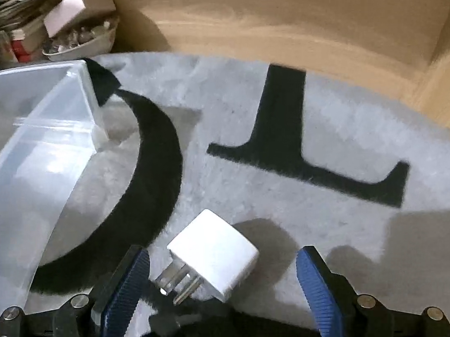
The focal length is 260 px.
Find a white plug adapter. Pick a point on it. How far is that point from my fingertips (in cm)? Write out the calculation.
Where the fingertips would meet: at (224, 258), depth ≈ 12.9 cm
White plug adapter: at (209, 252), depth ≈ 11.4 cm
Ahead = object depth - fingertip depth = 11.4 - 12.9 = -1.5 cm
Right of the fingertips ≈ -0.7 cm
Down from the fingertips ≈ -0.7 cm
Total distance = √(ahead² + right² + down²) = √((-1.5)² + (-0.7)² + (-0.7)²) = 1.8 cm
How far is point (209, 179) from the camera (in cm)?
17.7
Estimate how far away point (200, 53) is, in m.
0.315
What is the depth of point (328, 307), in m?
0.075
